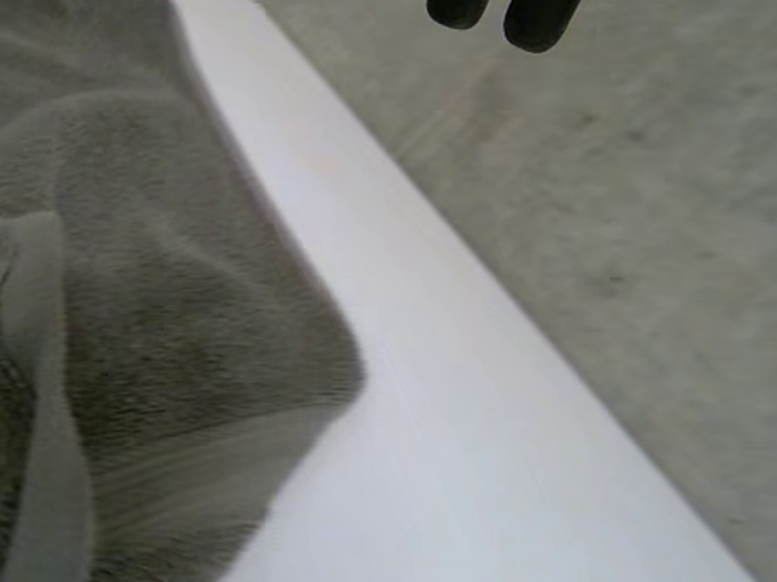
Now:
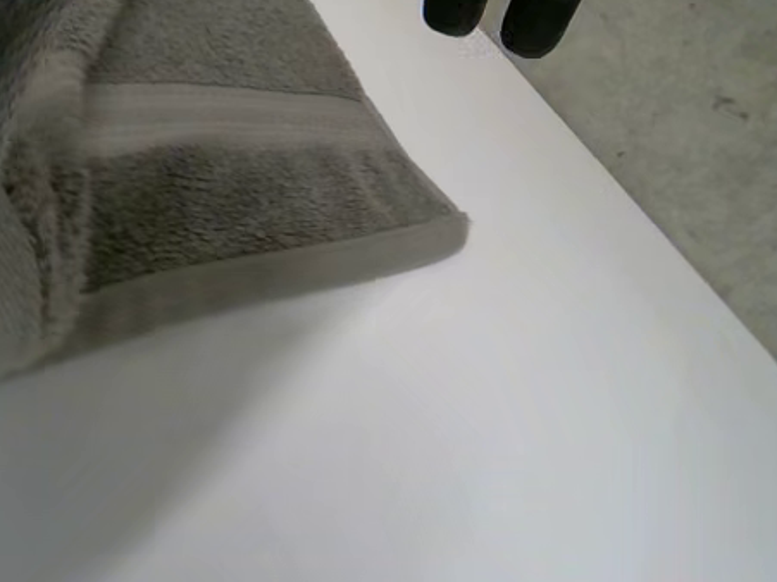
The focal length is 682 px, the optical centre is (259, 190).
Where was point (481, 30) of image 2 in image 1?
[554, 349]
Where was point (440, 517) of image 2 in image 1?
out of view
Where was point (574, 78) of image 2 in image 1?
[668, 419]
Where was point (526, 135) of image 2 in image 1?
[626, 517]
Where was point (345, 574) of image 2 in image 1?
out of view
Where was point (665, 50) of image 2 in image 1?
out of view
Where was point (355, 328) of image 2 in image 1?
out of view
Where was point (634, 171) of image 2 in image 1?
[754, 545]
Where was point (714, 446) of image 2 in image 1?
out of view
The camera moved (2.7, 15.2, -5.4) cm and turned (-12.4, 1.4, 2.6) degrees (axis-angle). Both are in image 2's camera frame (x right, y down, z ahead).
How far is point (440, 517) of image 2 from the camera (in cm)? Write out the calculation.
Match in image 1: out of view, so can't triangulate
Estimated depth ≈ 24.8 cm
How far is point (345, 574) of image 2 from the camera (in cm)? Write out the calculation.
Match in image 1: out of view, so can't triangulate
Estimated depth ≈ 21.5 cm
